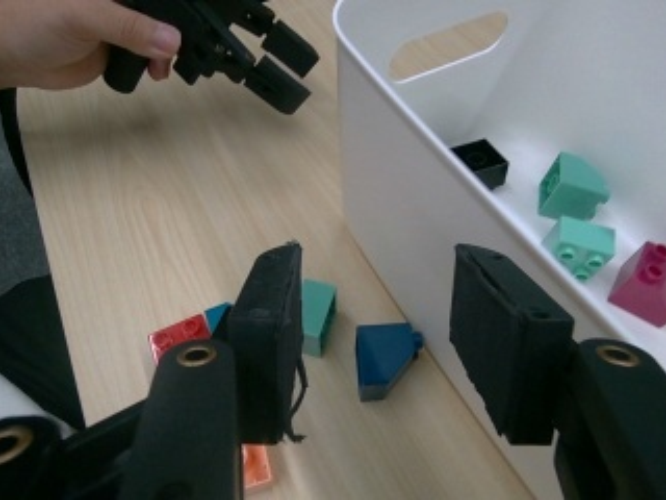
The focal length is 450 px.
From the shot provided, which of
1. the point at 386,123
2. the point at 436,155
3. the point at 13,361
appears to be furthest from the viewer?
the point at 13,361

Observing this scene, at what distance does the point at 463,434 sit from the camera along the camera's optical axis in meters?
0.235

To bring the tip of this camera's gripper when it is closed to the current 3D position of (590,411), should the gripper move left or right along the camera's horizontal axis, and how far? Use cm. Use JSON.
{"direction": "right", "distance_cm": 2.6}

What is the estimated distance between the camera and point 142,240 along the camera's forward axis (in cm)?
30.7

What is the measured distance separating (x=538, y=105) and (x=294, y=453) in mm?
272

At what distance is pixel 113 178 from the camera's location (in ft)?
1.112

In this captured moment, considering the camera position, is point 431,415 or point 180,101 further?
point 180,101

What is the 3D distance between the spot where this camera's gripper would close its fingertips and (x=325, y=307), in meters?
0.134

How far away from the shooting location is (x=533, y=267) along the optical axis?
0.420 ft

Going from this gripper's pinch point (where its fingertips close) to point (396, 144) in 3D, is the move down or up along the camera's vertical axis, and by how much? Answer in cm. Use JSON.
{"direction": "up", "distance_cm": 4.7}

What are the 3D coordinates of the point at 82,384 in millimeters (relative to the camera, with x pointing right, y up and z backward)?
(-140, -75, -253)

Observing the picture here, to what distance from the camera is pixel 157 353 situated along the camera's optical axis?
24.3 cm

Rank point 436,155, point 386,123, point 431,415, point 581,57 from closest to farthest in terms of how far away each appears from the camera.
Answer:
point 436,155 → point 386,123 → point 431,415 → point 581,57

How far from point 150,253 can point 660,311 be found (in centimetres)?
31.2

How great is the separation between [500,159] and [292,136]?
159mm

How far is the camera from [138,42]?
259mm

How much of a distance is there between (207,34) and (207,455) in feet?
0.881

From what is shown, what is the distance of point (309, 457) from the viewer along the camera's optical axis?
23.0cm

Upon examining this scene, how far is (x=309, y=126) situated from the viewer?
369 mm

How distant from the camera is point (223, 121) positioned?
1.221 ft

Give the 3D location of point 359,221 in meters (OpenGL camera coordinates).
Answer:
(0.015, 0.017, -0.266)

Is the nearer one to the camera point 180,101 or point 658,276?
point 658,276

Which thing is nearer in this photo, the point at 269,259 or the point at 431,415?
the point at 269,259

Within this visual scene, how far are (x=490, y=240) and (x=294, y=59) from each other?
0.833 ft

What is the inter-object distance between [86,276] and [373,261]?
185 millimetres

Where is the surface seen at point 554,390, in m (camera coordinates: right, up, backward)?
(0.037, -0.023, -0.074)

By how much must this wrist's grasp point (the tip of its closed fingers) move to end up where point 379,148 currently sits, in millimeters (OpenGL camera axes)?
(9, 49, -77)
